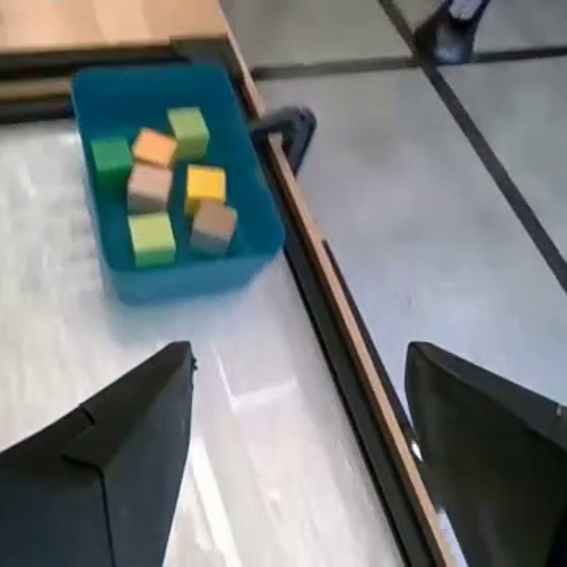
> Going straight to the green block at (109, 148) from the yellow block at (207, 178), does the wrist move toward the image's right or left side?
left
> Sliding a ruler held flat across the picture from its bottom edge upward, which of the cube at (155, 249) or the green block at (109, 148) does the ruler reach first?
the cube
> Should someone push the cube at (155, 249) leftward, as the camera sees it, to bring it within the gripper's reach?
no
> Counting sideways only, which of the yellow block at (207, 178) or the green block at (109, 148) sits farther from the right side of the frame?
the green block
